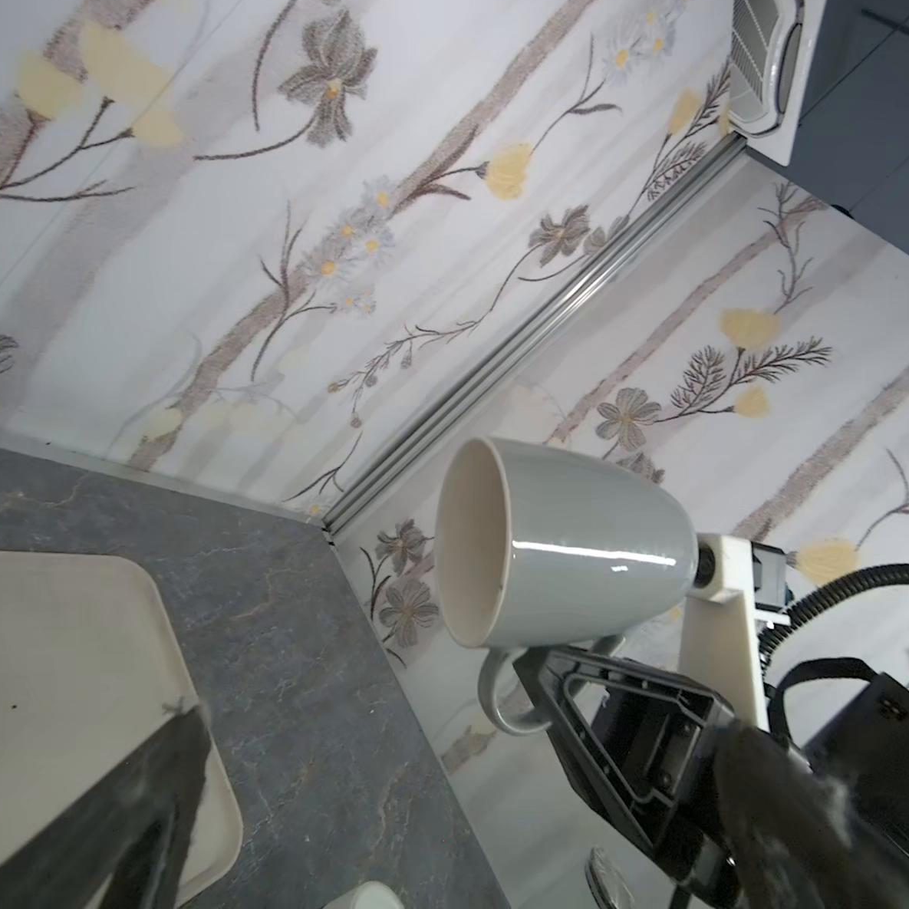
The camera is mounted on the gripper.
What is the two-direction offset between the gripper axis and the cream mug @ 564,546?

Shift 0.041 m right and 0.033 m down.

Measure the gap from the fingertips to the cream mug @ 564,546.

0.109 m, roughly.

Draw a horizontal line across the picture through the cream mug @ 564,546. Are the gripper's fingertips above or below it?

In the picture, the gripper's fingertips are below the cream mug @ 564,546.

